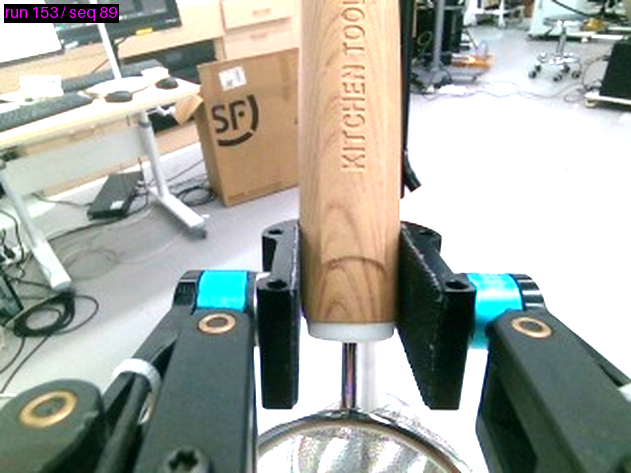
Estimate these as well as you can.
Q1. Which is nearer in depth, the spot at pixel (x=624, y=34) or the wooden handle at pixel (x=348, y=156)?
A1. The wooden handle at pixel (x=348, y=156)

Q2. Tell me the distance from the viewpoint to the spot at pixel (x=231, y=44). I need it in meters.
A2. About 2.60 meters

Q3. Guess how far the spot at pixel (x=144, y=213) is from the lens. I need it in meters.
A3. About 2.04 meters

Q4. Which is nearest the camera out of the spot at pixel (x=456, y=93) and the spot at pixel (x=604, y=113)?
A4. The spot at pixel (x=604, y=113)

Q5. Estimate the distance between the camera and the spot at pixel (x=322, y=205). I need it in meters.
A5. About 0.09 meters

